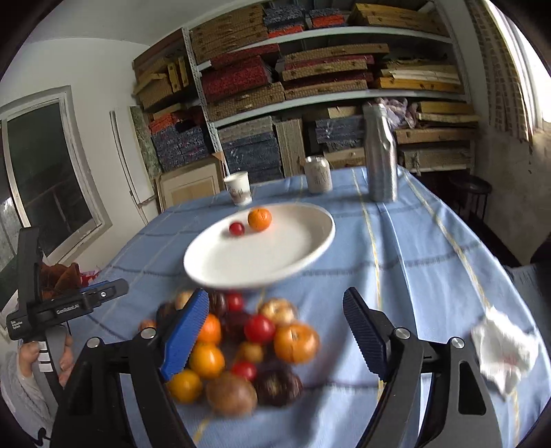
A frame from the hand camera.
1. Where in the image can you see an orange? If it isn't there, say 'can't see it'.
[259, 219]
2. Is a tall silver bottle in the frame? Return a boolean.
True
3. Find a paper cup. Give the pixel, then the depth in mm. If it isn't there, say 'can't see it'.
[239, 188], 574 mm
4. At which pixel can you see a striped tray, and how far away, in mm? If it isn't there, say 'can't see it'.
can't see it
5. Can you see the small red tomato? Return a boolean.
True
